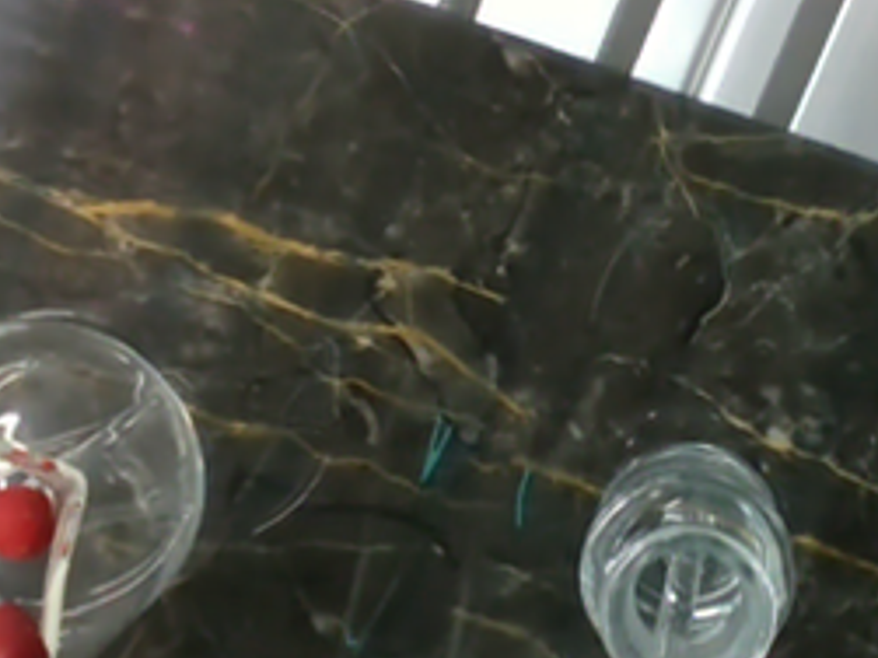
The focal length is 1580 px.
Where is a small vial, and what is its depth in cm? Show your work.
Pixel: (683, 561)
Edges: (582, 574), (788, 574)
Size in pixels = 788 − 582 = 206 px
True size ≈ 4.3 cm
Distance from the camera = focal length × true size / size in pixels = 1580 × 4.3 / 206 = 33.0 cm
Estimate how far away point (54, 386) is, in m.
0.374
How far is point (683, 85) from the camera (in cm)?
37.4
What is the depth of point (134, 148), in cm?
37.7
